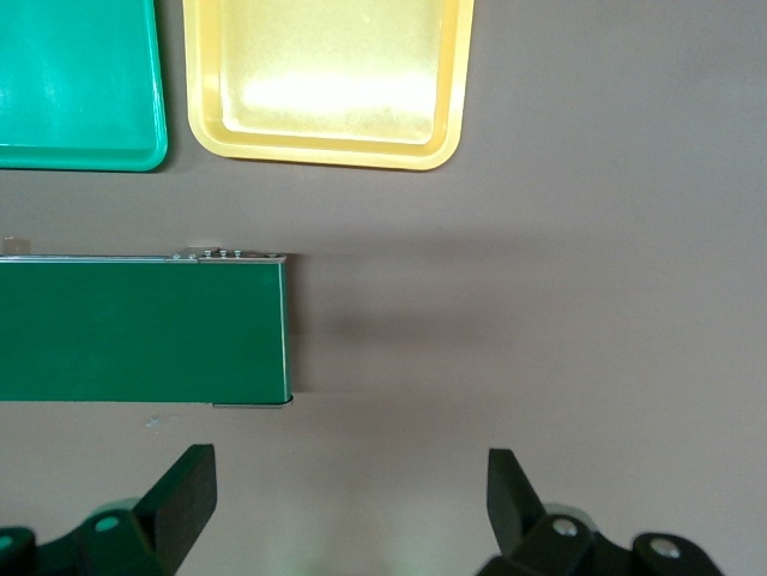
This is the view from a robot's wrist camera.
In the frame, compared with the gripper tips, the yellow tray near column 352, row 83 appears higher.
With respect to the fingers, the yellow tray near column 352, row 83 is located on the left.
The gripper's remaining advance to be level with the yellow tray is 32.8 cm.
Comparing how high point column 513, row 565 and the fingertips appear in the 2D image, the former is lower.
